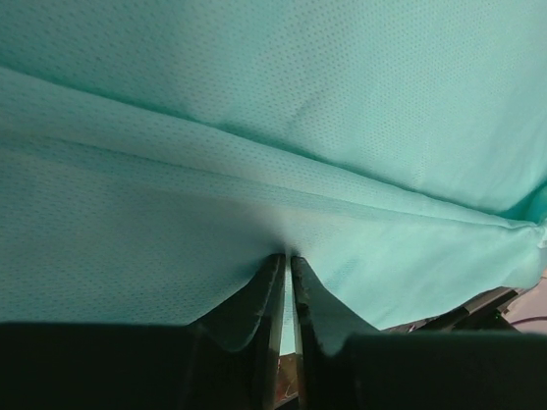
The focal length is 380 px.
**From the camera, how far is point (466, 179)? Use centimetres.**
Roughly 20.7 cm.

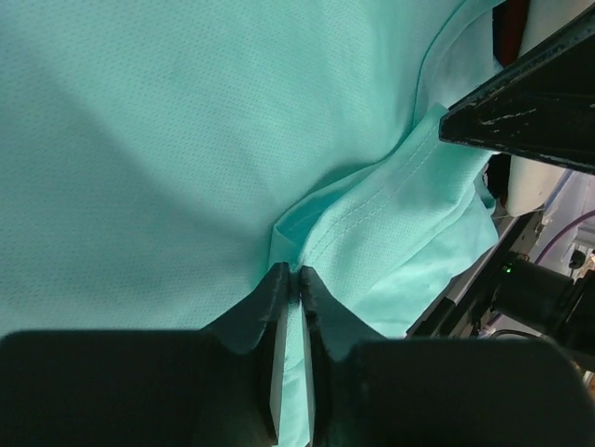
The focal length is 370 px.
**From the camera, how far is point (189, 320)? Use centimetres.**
Roughly 14.4 cm.

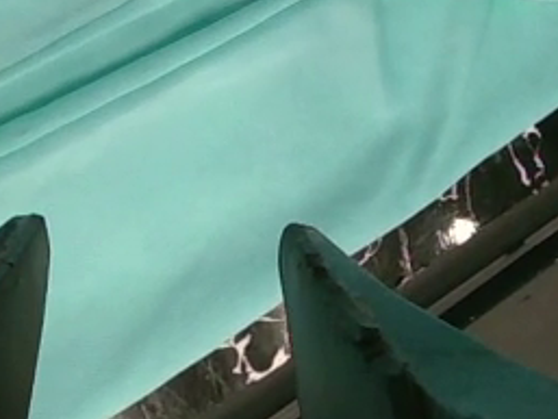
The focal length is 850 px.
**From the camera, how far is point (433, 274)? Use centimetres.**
Roughly 37.6 cm.

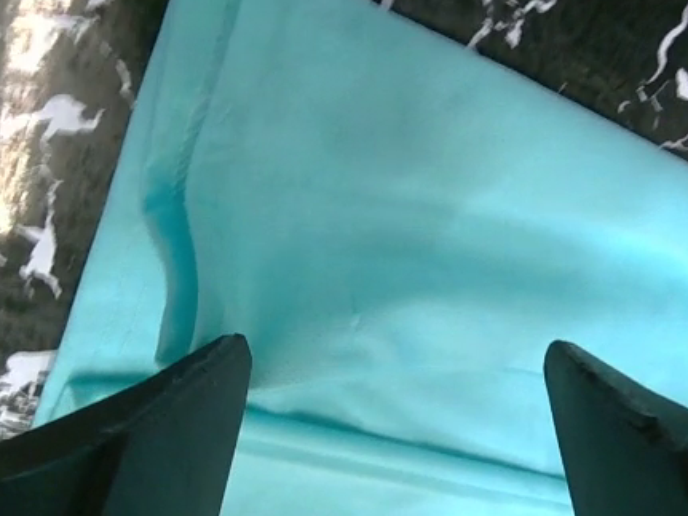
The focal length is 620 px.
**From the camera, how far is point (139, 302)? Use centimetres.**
Roughly 18.8 cm.

